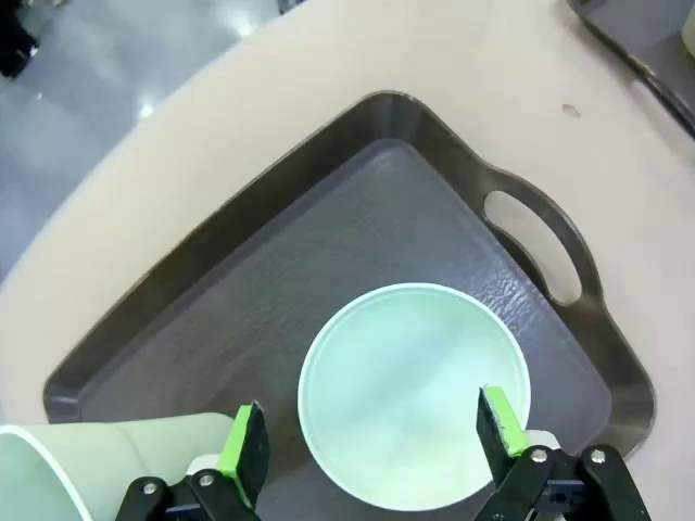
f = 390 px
Order point <71, 450> and the mint bowl at <413, 392> by distance to the camera: which is closest? Pretty sure it's point <71, 450>.
How much distance separates the camera from point <582, 227>? Point <582, 227> sits about 0.232 m away.
Length of the straight line joining the mint bowl at <413, 392> and point <42, 277>? I'd say 0.359 m.
Given point <400, 436> and point <53, 111>, return the one closer to the camera. Point <400, 436>, I think.
